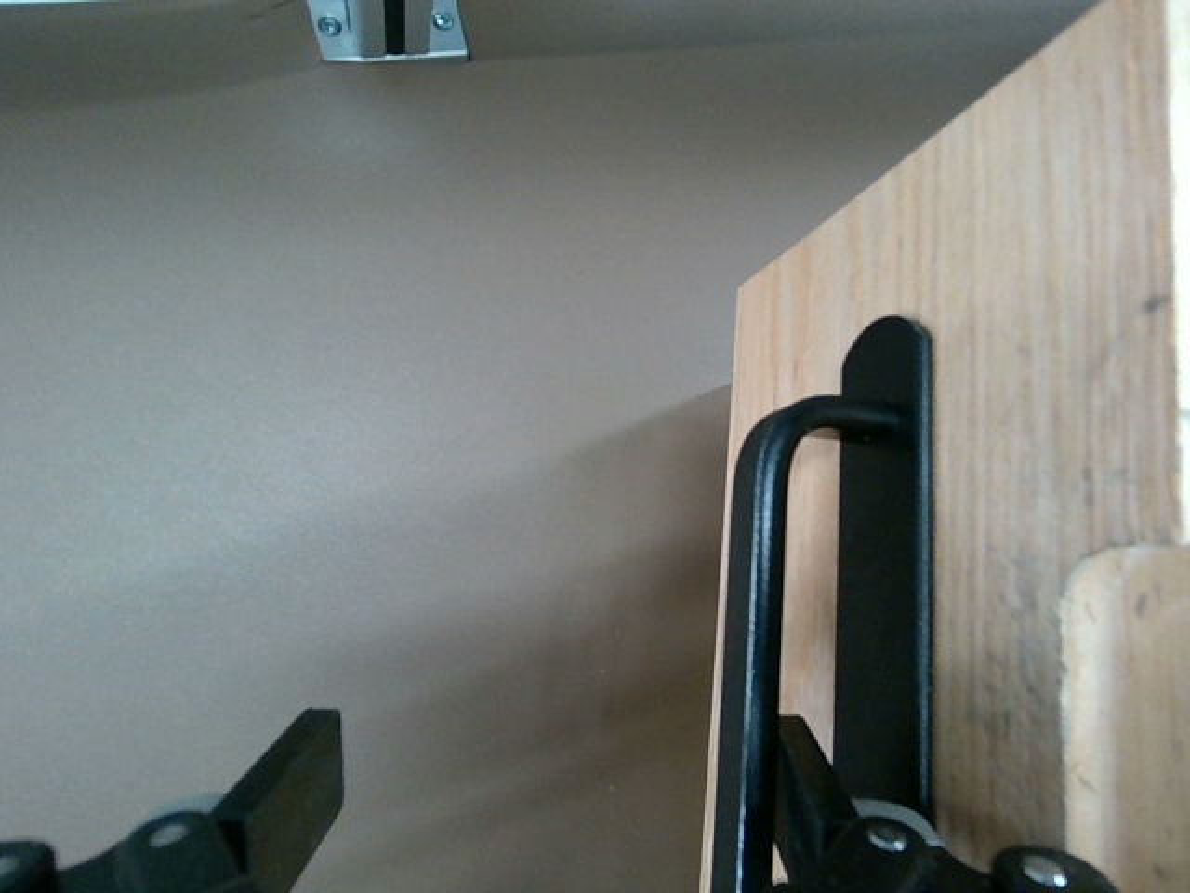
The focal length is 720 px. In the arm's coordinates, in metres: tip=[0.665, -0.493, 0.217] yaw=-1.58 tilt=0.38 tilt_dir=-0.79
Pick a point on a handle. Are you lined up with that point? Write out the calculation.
Handle: at (761, 633)
Where the gripper would land: (461, 598)
Offset right in the picture ≈ 0.032 m
Offset up in the picture ≈ 0.016 m, after correcting for the viewing angle (in raw pixels, the point is below the landing spot)
Picture right, in the arm's axes = (cos(yaw), sin(yaw)) = (cos(-1.58), sin(-1.58)) = (-0.009, -1.000)
Picture up, in the arm's axes = (-sin(yaw), cos(yaw)) = (1.000, -0.009)
Move = offset right · picture right + offset up · picture up = 0.032 · (-0.009, -1.000) + 0.016 · (1.000, -0.009) = (0.016, -0.032) m
Target = tip + move = (0.665, -0.493) + (0.016, -0.032) = (0.681, -0.525) m
Distance to move = √(0.016² + (-0.032)²) = 0.036 m
Lined up (within 0.02 m)? 0.036 ≥ 0.02, so no
